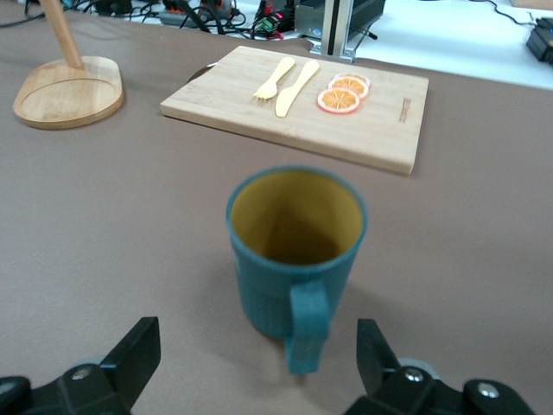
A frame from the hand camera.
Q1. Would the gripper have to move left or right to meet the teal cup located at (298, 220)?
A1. Right.

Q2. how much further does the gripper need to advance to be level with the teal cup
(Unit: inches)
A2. 3.4 inches.

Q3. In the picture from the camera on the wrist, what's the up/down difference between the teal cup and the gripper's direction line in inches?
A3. 1.9 inches up.

